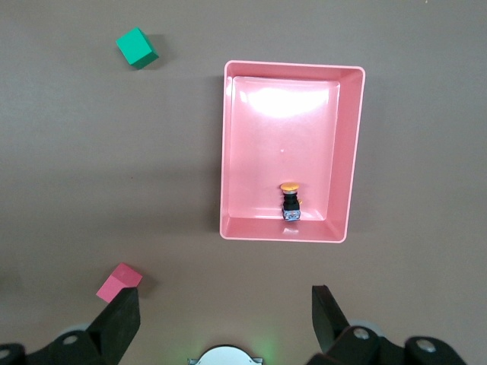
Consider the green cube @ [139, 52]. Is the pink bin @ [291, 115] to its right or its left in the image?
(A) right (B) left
A
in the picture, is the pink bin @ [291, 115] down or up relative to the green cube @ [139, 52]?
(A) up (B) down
B
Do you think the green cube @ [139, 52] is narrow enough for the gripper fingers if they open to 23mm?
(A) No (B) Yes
A
